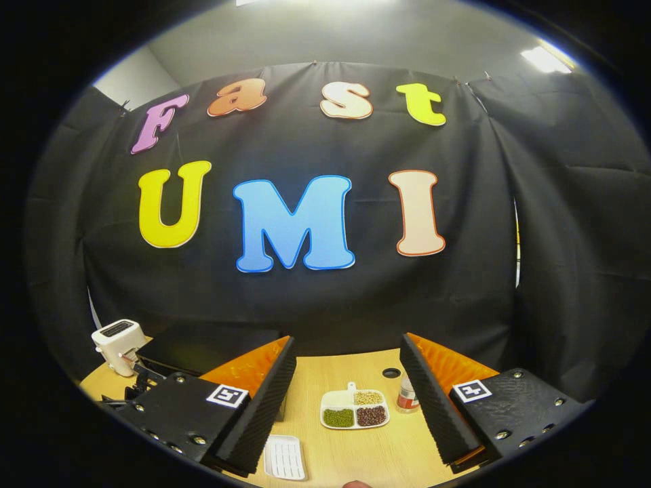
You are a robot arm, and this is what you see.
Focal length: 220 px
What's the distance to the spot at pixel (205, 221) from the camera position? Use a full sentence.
The spot at pixel (205, 221) appears at a camera distance of 58.4 centimetres.

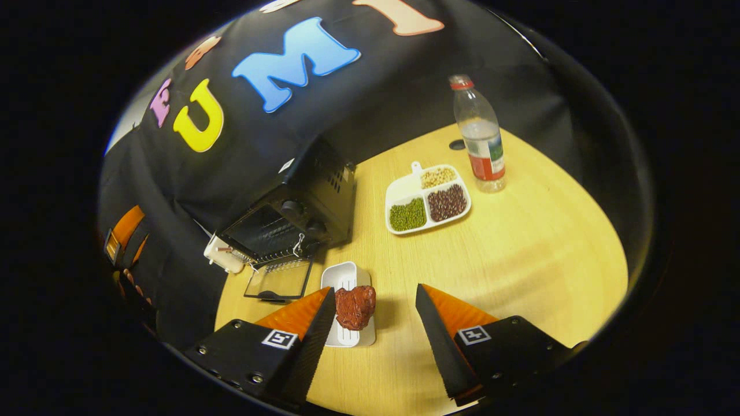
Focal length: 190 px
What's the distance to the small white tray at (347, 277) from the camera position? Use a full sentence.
The small white tray at (347, 277) appears at a camera distance of 28.8 centimetres.

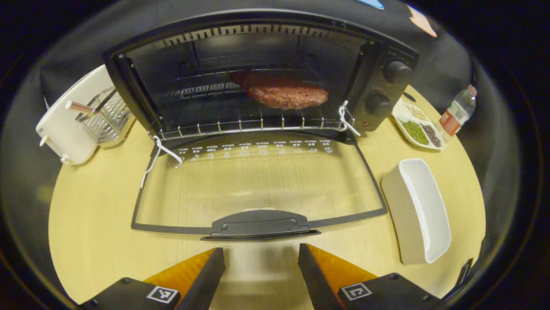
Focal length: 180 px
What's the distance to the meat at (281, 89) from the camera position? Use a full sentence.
The meat at (281, 89) appears at a camera distance of 18.5 centimetres.

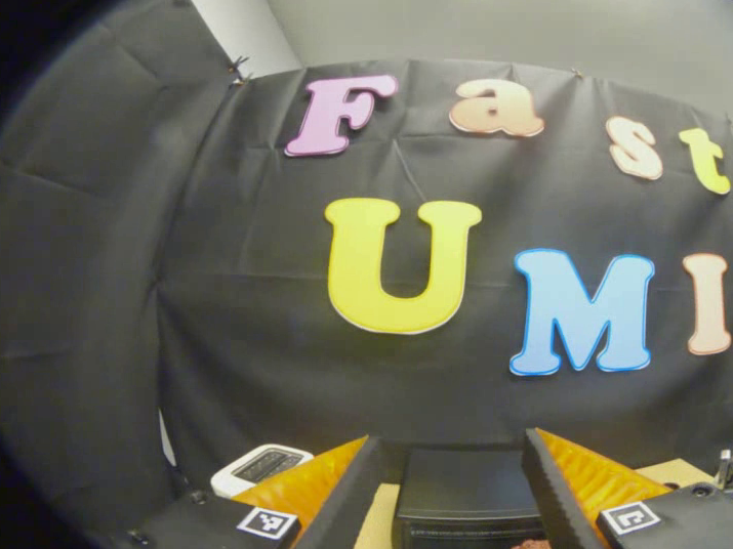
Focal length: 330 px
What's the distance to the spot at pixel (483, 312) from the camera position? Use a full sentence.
The spot at pixel (483, 312) appears at a camera distance of 65.6 centimetres.

